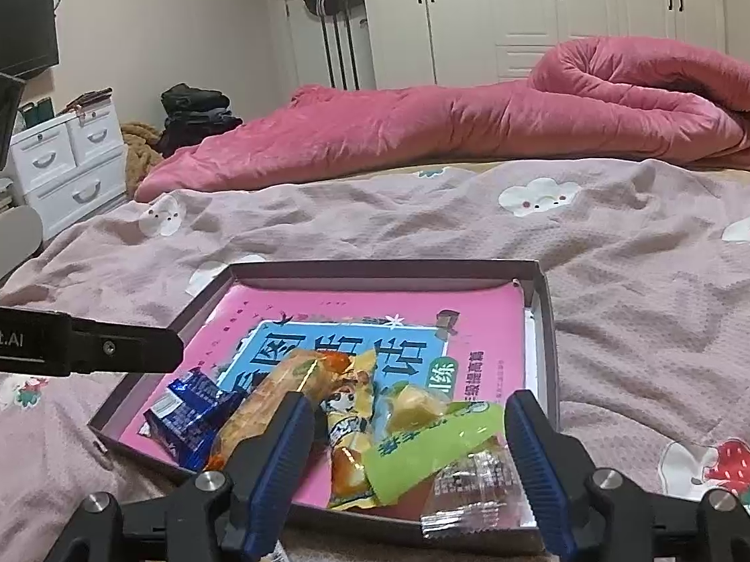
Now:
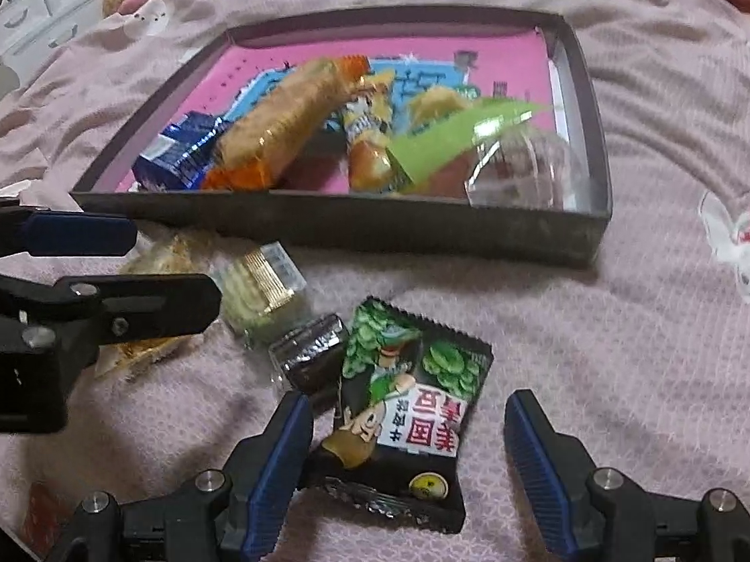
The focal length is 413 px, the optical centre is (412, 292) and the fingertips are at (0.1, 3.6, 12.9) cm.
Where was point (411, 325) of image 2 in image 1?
out of view
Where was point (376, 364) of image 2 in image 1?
out of view
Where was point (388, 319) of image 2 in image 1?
out of view
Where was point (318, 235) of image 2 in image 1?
[308, 524]
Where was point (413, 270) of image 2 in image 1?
out of view
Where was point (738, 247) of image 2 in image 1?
[700, 486]
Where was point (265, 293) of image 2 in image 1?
out of view
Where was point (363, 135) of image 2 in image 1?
[343, 441]
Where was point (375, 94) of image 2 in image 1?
[356, 386]
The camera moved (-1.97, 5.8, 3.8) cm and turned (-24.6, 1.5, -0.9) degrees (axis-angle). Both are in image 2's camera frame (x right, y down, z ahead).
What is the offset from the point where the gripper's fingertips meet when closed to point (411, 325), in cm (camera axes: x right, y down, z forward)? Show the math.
In image 1: out of view, so can't triangulate
Estimated depth ≈ 13.6 cm
Right of the camera = (x − centre x) × depth / focal length = (411 − 412) × 13.6 / 413 = 0.0 cm
Down from the camera = (y − centre y) × depth / focal length = (325 − 292) × 13.6 / 413 = 1.1 cm
Offset = (right, down, depth) − fingertips = (0.0, 1.1, 13.6) − (0.1, 3.6, 12.9) = (-0.1, -2.5, 0.7) cm
Is that point where the fingertips would close? no
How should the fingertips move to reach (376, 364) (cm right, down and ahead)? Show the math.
In image 1: out of view, so can't triangulate
Estimated depth ≈ 13.0 cm
Right of the camera = (x − centre x) × depth / focal length = (376 − 412) × 13.0 / 413 = -1.1 cm
Down from the camera = (y − centre y) × depth / focal length = (364 − 292) × 13.0 / 413 = 2.3 cm
Offset = (right, down, depth) − fingertips = (-1.1, 2.3, 13.0) − (0.1, 3.6, 12.9) = (-1.2, -1.3, 0.1) cm
Is that point where the fingertips would close? maybe
